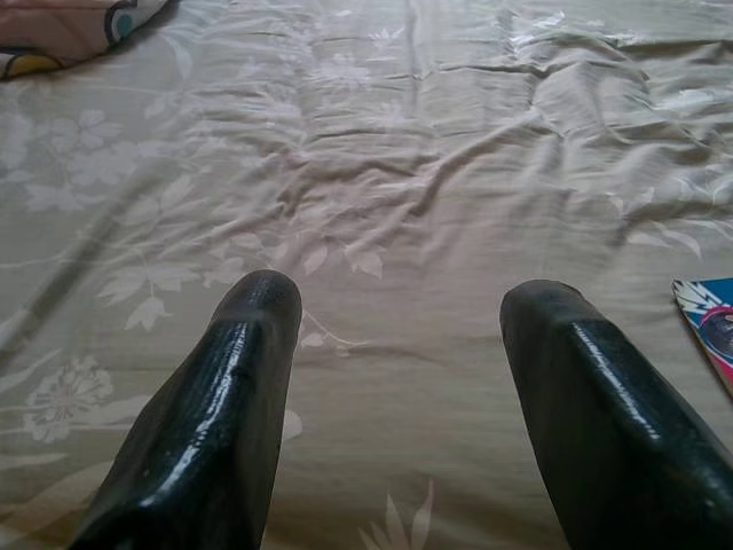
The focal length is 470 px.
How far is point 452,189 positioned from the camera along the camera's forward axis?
443 millimetres

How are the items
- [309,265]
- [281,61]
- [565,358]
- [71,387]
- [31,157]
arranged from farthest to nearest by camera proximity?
1. [281,61]
2. [31,157]
3. [309,265]
4. [71,387]
5. [565,358]

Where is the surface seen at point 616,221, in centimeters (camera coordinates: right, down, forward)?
(23.1, -4.8, 41.7)

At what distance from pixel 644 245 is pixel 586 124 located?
182 millimetres

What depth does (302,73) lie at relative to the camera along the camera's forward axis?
57.4 cm

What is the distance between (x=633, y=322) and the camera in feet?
1.15

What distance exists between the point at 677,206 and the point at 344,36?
470mm

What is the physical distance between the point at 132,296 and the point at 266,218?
5.06 inches

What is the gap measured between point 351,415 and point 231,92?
0.42 meters

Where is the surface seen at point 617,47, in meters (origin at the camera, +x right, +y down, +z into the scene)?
(0.346, -0.310, 0.620)

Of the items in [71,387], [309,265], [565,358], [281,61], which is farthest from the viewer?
[281,61]

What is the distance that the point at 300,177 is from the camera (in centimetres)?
45.2

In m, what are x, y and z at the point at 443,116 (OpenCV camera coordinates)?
(0.089, -0.179, 0.521)

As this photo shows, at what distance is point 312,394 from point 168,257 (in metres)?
0.18

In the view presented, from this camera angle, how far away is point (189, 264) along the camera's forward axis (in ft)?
1.26

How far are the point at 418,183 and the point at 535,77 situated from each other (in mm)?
262

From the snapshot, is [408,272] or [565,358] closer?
[565,358]

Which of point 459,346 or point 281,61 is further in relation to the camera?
point 281,61

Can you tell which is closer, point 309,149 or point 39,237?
point 39,237

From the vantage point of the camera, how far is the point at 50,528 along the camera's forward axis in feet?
0.92

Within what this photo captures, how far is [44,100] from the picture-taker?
51.9 centimetres

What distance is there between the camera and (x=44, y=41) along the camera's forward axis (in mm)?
546

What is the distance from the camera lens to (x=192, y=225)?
410mm
